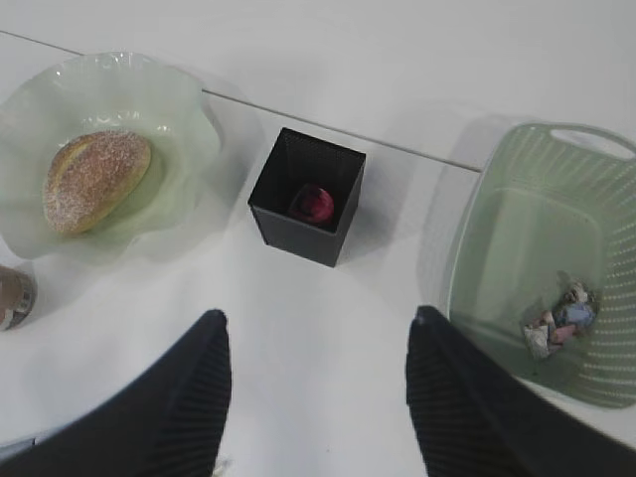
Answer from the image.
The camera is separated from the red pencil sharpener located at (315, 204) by 18.1 inches.
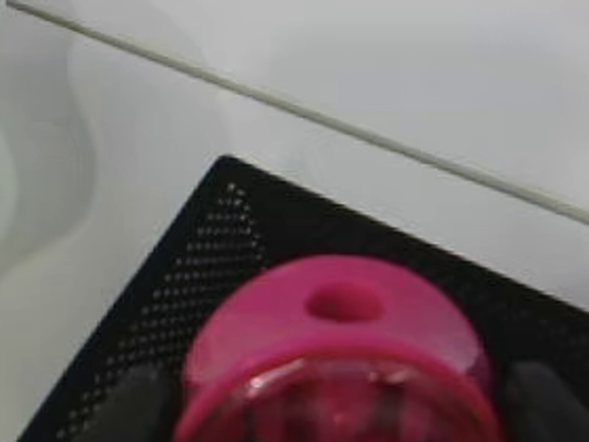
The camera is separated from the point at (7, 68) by 13.1 inches.
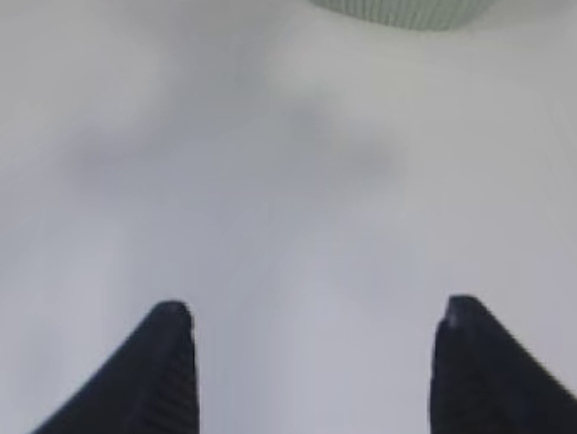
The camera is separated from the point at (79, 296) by 19.3 inches.
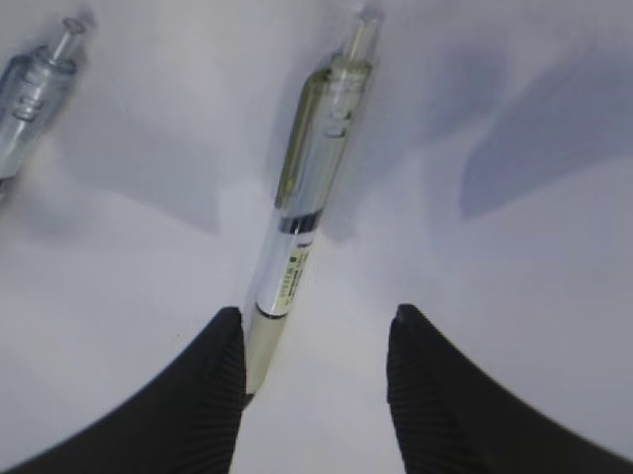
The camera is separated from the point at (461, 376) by 3.3 inches.
